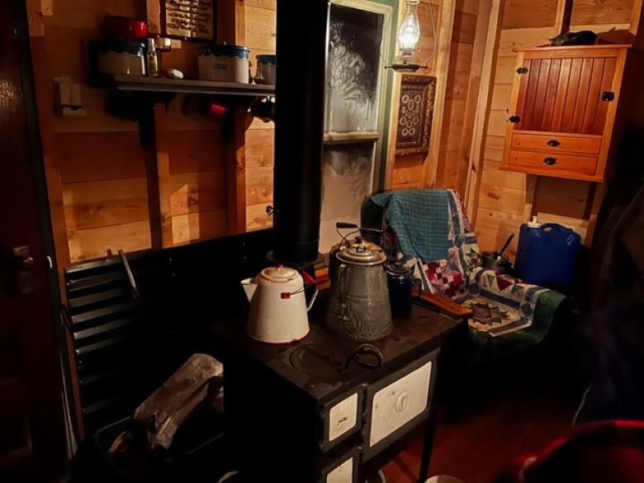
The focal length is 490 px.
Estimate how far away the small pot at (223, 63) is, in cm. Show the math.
Edges: (197, 63), (249, 63)
Physical size ≈ 17.8 cm
Apparent size = 249 − 197 = 52 px
Depth = focal length × physical size ÷ apparent size = 490 × 17.8 ÷ 52 = 167.7 cm
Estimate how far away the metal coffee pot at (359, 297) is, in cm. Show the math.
Edges: (351, 244), (360, 342)
Physical size ≈ 30.5 cm
Apparent size = √((360 − 351)² + (342 − 244)²) = 98 px
Depth = focal length × physical size ÷ apparent size = 490 × 30.5 ÷ 98 = 152.5 cm
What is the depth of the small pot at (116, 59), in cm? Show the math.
Edges: (94, 56), (145, 56)
Physical size ≈ 15.7 cm
Apparent size = 145 − 94 = 51 px
Depth = focal length × physical size ÷ apparent size = 490 × 15.7 ÷ 51 = 150.8 cm
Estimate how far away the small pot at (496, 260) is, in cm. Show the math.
Edges: (480, 257), (512, 265)
Physical size ≈ 18.7 cm
Apparent size = √((512 − 480)² + (265 − 257)²) = 33 px
Depth = focal length × physical size ÷ apparent size = 490 × 18.7 ÷ 33 = 277.7 cm
